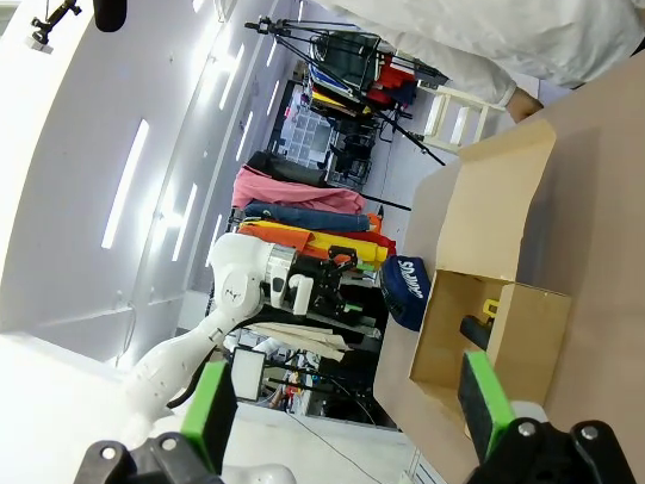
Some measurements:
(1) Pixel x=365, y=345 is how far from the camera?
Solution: 2.313 meters, roughly.
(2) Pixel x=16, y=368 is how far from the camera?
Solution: 1.737 meters, roughly.
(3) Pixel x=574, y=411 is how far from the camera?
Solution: 0.375 meters, roughly.
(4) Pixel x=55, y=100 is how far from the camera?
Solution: 1.936 meters, roughly.
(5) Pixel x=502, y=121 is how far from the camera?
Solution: 2.487 meters, roughly.
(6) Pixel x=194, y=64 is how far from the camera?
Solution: 4.064 meters, roughly.
